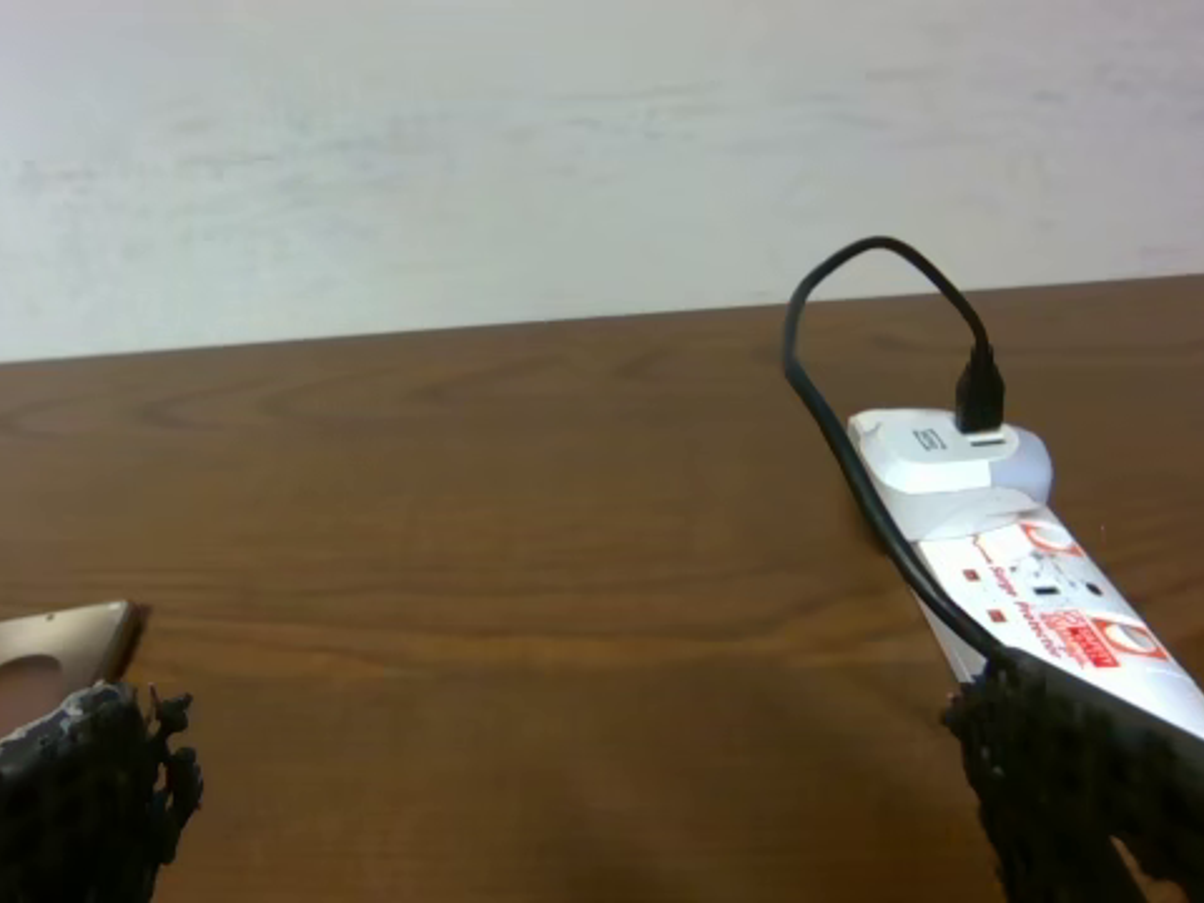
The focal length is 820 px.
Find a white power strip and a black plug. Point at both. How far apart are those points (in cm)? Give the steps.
White power strip: at (964, 485), depth: about 31.0 cm
Black plug: at (982, 390), depth: about 32.0 cm
Offset in the image plane: about 3.9 cm
Depth offset = 32.0 - 31.0 = 1.0 cm
Total distance = sqrt(offset in the image plane^2 + depth offset^2) = sqrt(3.9^2 + 1.0^2) = 4.0 cm
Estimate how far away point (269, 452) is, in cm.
48.8
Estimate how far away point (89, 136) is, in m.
0.56
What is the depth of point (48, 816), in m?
0.07
